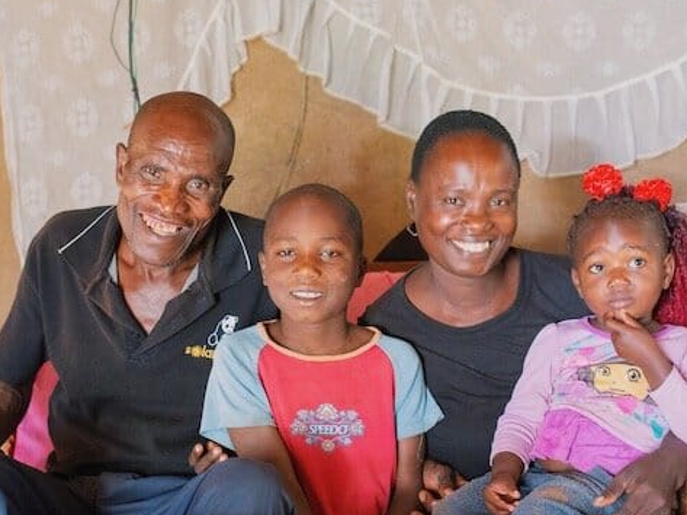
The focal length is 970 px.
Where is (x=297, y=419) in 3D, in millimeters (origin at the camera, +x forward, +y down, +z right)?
(1959, 330, -94)

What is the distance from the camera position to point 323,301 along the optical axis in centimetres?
196

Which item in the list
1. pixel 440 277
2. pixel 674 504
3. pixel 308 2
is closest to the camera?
pixel 674 504

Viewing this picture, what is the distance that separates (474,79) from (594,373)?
1390 mm

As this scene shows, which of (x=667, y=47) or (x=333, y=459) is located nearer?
(x=333, y=459)

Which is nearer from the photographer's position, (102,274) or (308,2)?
(102,274)

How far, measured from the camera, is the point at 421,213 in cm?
213

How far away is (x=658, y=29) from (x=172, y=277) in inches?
74.5

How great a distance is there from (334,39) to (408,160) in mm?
454

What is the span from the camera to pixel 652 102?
3129 mm

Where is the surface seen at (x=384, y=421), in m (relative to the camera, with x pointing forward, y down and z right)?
(2.00, 0.34, 0.08)

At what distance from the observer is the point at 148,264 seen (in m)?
2.09

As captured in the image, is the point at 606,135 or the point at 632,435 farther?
the point at 606,135

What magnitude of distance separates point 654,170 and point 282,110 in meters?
1.23

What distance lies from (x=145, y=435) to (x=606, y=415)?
3.14 feet

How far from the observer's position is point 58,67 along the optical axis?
9.96 feet

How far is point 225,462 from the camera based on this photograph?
5.73ft

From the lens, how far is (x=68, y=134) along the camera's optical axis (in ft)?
10.0

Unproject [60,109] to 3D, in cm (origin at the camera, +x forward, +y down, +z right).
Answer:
(305, -47, -90)

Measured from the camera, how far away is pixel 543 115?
3126mm

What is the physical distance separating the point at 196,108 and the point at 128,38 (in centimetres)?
113

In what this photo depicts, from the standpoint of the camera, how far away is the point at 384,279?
2470mm

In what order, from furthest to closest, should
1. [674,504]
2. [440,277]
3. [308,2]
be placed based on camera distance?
1. [308,2]
2. [440,277]
3. [674,504]
